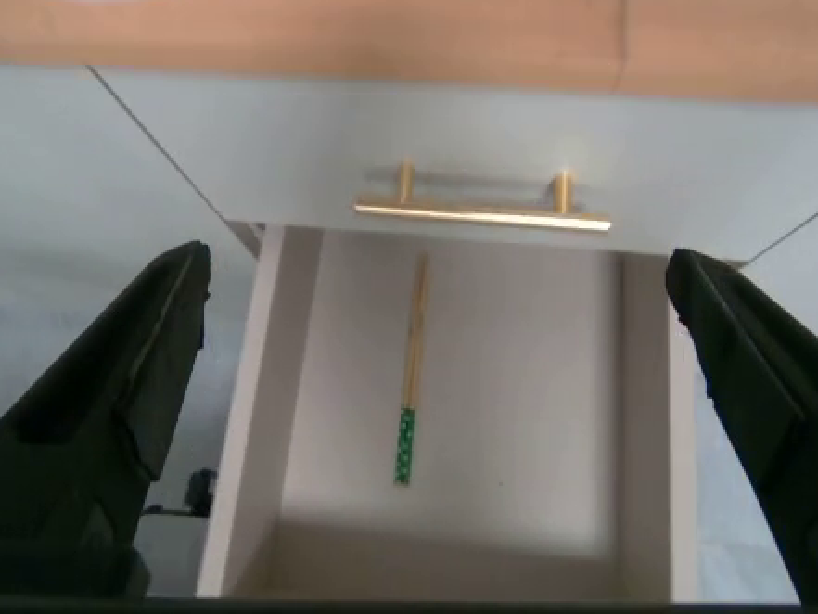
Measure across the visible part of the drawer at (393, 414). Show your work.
True size ≈ 34.6 cm
Edges: (232, 411), (690, 420)
Size in pixels = √((690 - 232)² + (420 - 411)²) = 458 px
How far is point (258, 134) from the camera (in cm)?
36.1
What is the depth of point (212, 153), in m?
0.39
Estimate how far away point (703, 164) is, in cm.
36.5
